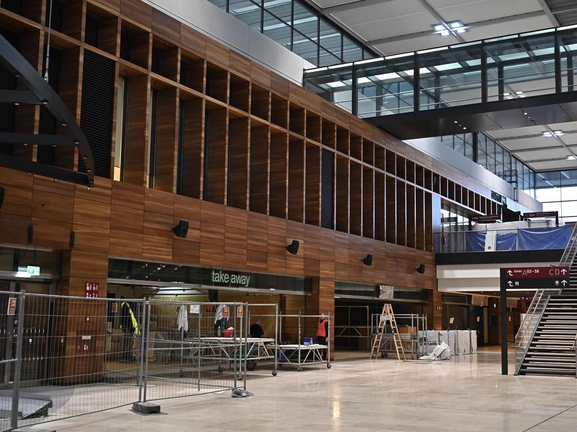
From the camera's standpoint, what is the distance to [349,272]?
1047 inches

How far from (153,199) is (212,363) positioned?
474 cm

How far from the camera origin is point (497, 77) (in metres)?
25.5

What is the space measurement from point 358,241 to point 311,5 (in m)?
10.3

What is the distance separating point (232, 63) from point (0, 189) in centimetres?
951

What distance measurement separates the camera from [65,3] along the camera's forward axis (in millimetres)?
15984

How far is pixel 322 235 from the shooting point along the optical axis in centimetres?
2495

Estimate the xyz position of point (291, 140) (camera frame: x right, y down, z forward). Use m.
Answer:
(0.09, -2.70, 24.12)

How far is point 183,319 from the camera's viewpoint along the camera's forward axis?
1655cm

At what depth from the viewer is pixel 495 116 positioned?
26.0 m

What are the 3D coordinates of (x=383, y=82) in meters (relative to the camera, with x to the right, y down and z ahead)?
(3.87, -5.43, 27.59)

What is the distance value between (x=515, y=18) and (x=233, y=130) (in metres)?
15.5

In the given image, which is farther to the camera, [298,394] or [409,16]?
[409,16]

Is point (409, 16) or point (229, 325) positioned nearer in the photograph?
point (229, 325)

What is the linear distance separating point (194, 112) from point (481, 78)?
1198cm

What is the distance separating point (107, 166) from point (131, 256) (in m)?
2.30

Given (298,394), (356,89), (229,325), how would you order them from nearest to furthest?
1. (298,394)
2. (229,325)
3. (356,89)

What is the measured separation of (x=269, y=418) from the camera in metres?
10.7

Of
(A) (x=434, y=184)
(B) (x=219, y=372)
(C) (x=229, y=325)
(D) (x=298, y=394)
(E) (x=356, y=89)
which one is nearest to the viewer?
(D) (x=298, y=394)

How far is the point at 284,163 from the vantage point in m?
23.1

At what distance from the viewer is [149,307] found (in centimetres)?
1123

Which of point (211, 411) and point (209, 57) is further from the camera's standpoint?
point (209, 57)

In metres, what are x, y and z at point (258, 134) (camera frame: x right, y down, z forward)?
(-1.00, -2.71, 22.56)
